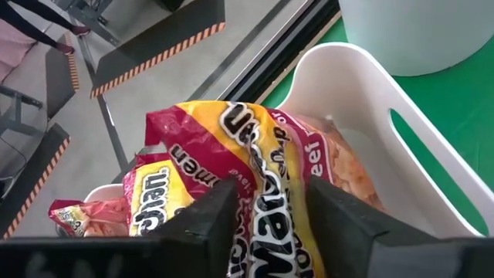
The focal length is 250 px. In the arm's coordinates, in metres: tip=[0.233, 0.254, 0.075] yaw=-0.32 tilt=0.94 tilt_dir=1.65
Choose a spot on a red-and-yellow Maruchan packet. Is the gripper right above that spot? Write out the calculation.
Red-and-yellow Maruchan packet: pixel (255, 154)
Spot straight below the gripper: (272, 185)
Gap right in the picture ≈ 0.003 m
Gap up in the picture ≈ 0.005 m
Picture right, in the arm's axes = (cos(yaw), sin(yaw)) = (cos(-0.32), sin(-0.32)) = (0.949, -0.315)
Picture up, in the arm's axes = (-sin(yaw), cos(yaw)) = (0.315, 0.949)
Move = gap right × picture right + gap up × picture up = 0.003 × (0.949, -0.315) + 0.005 × (0.315, 0.949) = (0.004, 0.004) m
Target = tip + move = (0.233, 0.254) + (0.004, 0.004) = (0.237, 0.258) m
Length of the move = √(0.004² + 0.004²) = 0.006 m
Lined up (within 0.02 m)? 0.006 < 0.02, so yes
